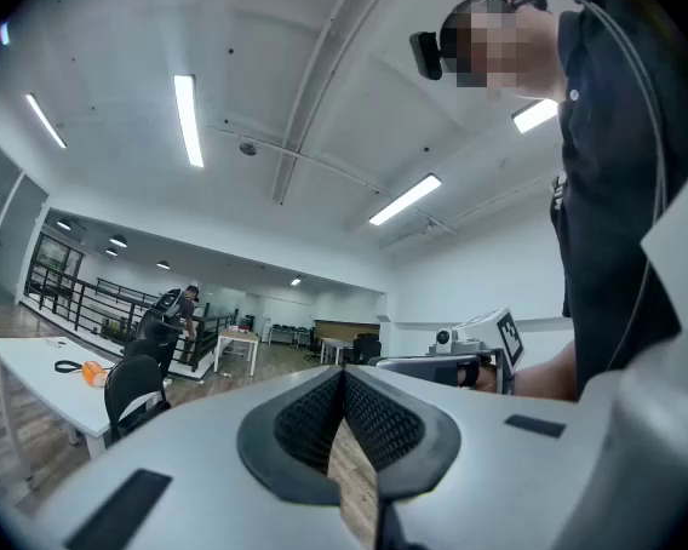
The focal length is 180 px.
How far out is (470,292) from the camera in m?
2.490

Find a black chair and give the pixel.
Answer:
(135, 383)

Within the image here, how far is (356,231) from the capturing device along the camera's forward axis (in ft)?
12.581

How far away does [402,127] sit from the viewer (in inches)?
69.66

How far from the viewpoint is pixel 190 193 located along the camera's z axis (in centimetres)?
259.5

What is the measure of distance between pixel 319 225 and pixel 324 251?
569 millimetres

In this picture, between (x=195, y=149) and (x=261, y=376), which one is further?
(x=261, y=376)

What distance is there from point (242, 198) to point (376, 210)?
2529mm

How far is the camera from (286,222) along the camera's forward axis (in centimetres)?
339.8

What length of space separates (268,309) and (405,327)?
13.902 feet

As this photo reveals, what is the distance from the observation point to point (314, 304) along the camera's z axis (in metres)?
6.277

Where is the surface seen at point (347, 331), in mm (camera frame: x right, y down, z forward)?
(99, 1784, 5590)

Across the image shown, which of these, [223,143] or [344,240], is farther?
[344,240]

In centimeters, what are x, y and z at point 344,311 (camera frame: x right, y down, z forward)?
(2.2, 123.7, 599.4)

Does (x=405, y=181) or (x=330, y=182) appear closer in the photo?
(x=405, y=181)

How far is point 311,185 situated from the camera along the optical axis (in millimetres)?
2950

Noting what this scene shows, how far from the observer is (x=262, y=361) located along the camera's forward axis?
4337 millimetres

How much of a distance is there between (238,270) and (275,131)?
418.9cm
